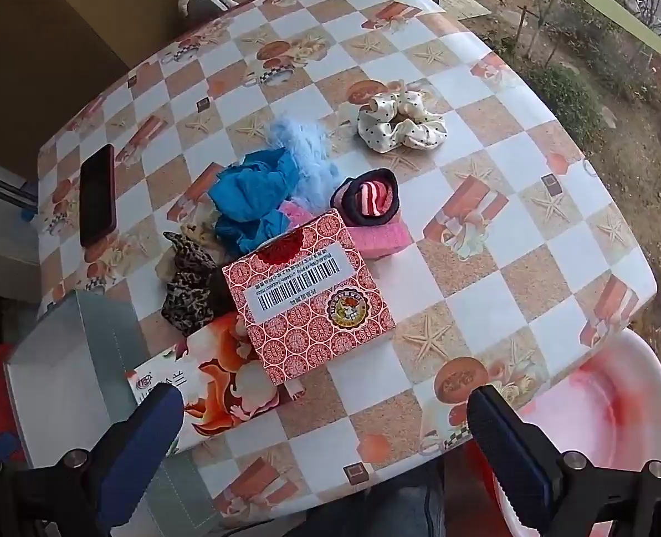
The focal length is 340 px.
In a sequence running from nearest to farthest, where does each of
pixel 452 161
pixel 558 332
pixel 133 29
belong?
pixel 558 332
pixel 452 161
pixel 133 29

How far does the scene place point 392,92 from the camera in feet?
1.257

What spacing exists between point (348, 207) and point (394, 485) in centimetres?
40.8

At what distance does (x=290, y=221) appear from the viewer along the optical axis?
30.6cm

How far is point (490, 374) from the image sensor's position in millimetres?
286

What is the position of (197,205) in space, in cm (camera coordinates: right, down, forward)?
(-16.0, -7.7, 38.7)

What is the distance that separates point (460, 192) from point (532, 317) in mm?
150

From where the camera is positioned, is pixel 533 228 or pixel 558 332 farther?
pixel 533 228

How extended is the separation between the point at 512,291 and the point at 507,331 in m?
0.041

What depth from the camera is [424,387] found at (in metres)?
0.296

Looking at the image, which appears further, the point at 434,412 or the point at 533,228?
the point at 533,228

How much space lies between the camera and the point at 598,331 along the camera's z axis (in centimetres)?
27.4

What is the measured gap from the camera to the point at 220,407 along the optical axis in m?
0.261

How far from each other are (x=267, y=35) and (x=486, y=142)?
1.217ft

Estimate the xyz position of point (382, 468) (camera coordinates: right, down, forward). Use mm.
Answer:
(50, 189, 282)

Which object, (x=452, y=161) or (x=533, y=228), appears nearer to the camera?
(x=533, y=228)

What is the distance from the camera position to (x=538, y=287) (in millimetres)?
301

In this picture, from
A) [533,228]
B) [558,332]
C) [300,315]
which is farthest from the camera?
[533,228]

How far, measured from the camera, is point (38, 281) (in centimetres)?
41.5

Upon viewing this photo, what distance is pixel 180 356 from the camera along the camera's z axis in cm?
27.9

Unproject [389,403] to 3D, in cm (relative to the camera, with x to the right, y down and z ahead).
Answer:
(5.5, 12.5, 29.7)

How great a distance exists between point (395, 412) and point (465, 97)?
1.216 ft

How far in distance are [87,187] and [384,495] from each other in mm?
647
